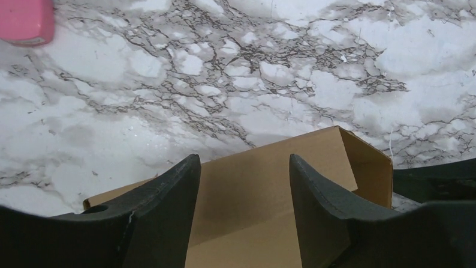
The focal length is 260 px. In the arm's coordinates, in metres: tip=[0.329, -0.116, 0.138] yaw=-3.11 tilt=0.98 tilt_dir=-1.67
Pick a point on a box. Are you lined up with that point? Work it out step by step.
Box: pixel (244, 228)
Going straight down, the gripper lands at: (239, 158)
Error right in the picture ≈ 0.003 m
Error up in the picture ≈ -0.043 m
Picture right, in the arm's axes = (cos(yaw), sin(yaw)) = (cos(-3.11), sin(-3.11)) = (-1.000, -0.032)
Picture up, in the arm's axes = (-sin(yaw), cos(yaw)) = (0.032, -1.000)
Move = error right × picture right + error up × picture up = 0.003 × (-1.000, -0.032) + (-0.043) × (0.032, -1.000) = (-0.004, 0.043) m
Goal = tip + move = (0.329, -0.116) + (-0.004, 0.043) = (0.325, -0.073) m
Distance to move = √((-0.004)² + 0.043²) = 0.043 m
Lined up (within 0.02 m)? 0.043 ≥ 0.02, so no
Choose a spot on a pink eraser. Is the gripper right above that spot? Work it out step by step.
Pink eraser: pixel (27, 17)
Going straight down, the gripper lands at: (239, 158)
Error right in the picture ≈ -0.175 m
Error up in the picture ≈ 0.121 m
Picture right, in the arm's axes = (cos(yaw), sin(yaw)) = (cos(-3.11), sin(-3.11)) = (-1.000, -0.032)
Picture up, in the arm's axes = (-sin(yaw), cos(yaw)) = (0.032, -1.000)
Move = error right × picture right + error up × picture up = -0.175 × (-1.000, -0.032) + 0.121 × (0.032, -1.000) = (0.179, -0.115) m
Goal = tip + move = (0.329, -0.116) + (0.179, -0.115) = (0.508, -0.231) m
Distance to move = √(0.179² + (-0.115)²) = 0.213 m
Lined up (within 0.02 m)? 0.213 ≥ 0.02, so no
